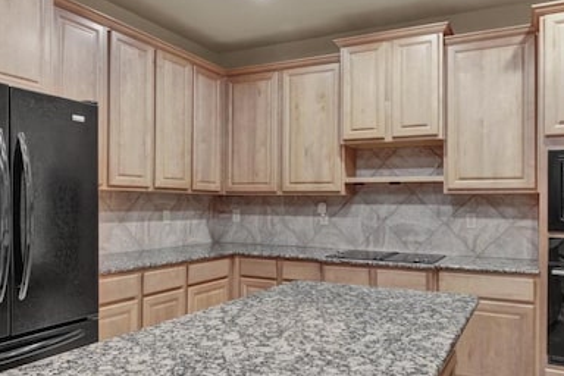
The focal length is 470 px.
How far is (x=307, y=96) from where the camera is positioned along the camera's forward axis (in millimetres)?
3796

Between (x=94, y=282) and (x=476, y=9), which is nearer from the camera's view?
(x=94, y=282)

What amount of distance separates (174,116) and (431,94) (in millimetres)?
1893

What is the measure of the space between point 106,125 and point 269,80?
1450mm

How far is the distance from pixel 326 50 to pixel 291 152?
39.0 inches

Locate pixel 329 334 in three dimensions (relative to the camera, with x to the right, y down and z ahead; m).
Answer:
(0.13, 0.41, 1.30)

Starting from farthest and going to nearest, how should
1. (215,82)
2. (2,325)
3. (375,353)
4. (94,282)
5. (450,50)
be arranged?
(215,82), (450,50), (94,282), (2,325), (375,353)

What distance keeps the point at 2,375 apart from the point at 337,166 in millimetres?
2882

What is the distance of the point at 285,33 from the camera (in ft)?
13.2

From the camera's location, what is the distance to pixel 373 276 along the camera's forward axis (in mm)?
3190

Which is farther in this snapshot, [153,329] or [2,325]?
[2,325]

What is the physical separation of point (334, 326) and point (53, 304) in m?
1.40

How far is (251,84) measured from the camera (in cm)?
406

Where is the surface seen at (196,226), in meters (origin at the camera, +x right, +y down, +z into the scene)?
(-0.78, 0.36, 4.35)

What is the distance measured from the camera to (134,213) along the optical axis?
3.70 m

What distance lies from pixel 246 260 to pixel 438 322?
245cm

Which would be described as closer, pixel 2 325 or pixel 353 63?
pixel 2 325

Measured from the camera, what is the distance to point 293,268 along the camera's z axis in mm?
3518

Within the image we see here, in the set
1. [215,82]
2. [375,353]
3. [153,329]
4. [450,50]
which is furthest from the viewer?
[215,82]

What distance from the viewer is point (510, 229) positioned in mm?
3293

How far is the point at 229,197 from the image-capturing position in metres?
4.55

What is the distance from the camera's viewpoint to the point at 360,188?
3.92m

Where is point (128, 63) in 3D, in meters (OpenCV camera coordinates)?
(-1.03, -0.84, 3.25)
